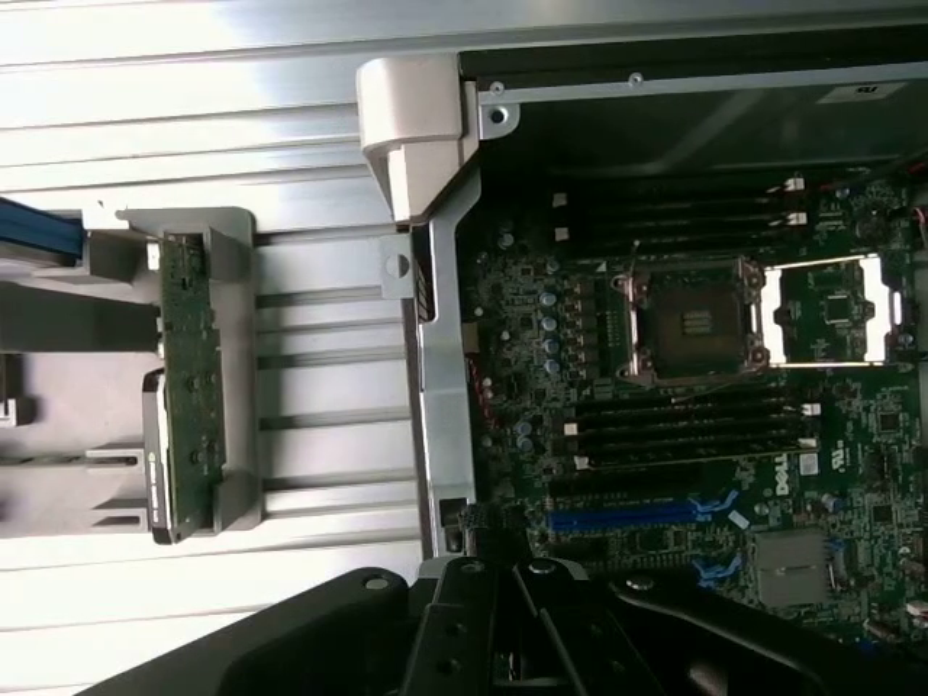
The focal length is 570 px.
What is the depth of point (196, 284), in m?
0.316
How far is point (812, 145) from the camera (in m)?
0.313
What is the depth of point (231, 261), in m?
0.352
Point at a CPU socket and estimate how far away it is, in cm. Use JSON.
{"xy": [693, 312], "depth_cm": 35.3}
